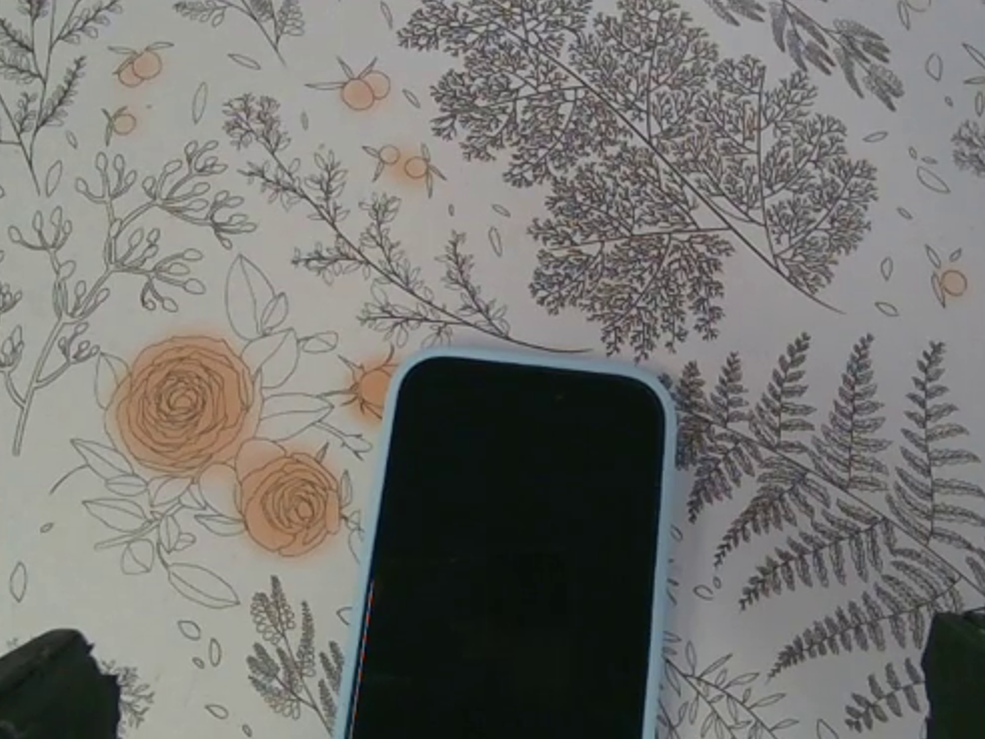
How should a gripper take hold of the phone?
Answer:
It should grasp the phone gently by its two long side edges, avoiding pressure on the screen.
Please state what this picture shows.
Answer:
The picture shows a phone with a dark screen and a light blue case lying on a pale surface decorated with botanical drawings.
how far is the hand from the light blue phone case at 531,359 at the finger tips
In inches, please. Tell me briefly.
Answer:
About 5.4in.
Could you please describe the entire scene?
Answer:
A phone in a light blue case lies face up, its black screen visible, on a pale surface printed with line drawings of ferns, branches and leaves. Orange-tinted flowers and small orange berries add colour to the pattern. Dark gripper parts are visible at the lower left and lower right edges.
